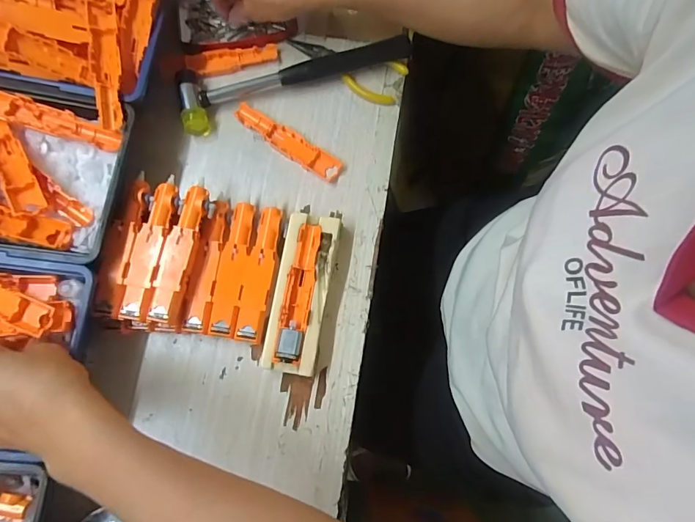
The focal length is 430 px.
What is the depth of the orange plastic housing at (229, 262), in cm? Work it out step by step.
Endpoints: (243, 202), (220, 335)
Actual size ~ 12.2 cm
Apparent size = sqrt((243 - 220)**2 + (335 - 202)**2) = 135 px
Distance = focal length * actual size / apparent size = 430 * 12.2 / 135 = 38.9 cm
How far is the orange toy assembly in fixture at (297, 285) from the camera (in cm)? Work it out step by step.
Endpoints: (311, 224), (286, 362)
Actual size ~ 12.0 cm
Apparent size = sqrt((311 - 286)**2 + (362 - 224)**2) = 140 px
Distance = focal length * actual size / apparent size = 430 * 12.0 / 140 = 36.9 cm
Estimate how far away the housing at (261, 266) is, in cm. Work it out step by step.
Endpoints: (275, 206), (245, 340)
Actual size ~ 12.3 cm
Apparent size = sqrt((275 - 245)**2 + (340 - 206)**2) = 137 px
Distance = focal length * actual size / apparent size = 430 * 12.3 / 137 = 38.6 cm
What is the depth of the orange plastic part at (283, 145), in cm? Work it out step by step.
Endpoints: (237, 108), (339, 176)
Actual size ~ 12.0 cm
Apparent size = sqrt((339 - 237)**2 + (176 - 108)**2) = 123 px
Distance = focal length * actual size / apparent size = 430 * 12.0 / 123 = 42.0 cm
